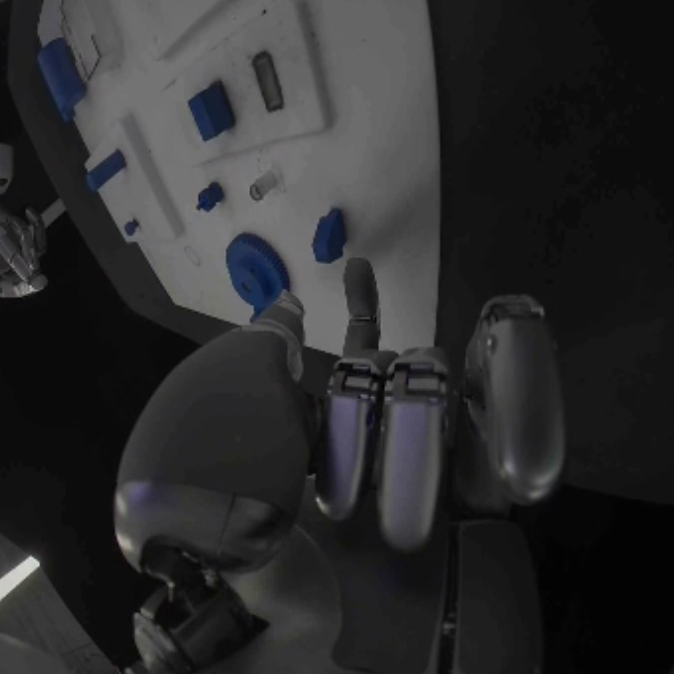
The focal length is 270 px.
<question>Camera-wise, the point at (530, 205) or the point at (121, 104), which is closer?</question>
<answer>The point at (530, 205).</answer>
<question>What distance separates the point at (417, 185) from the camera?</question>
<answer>Approximately 11.8 cm.</answer>
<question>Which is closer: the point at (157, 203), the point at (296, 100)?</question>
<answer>The point at (296, 100).</answer>
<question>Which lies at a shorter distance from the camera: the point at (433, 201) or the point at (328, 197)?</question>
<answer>The point at (433, 201).</answer>
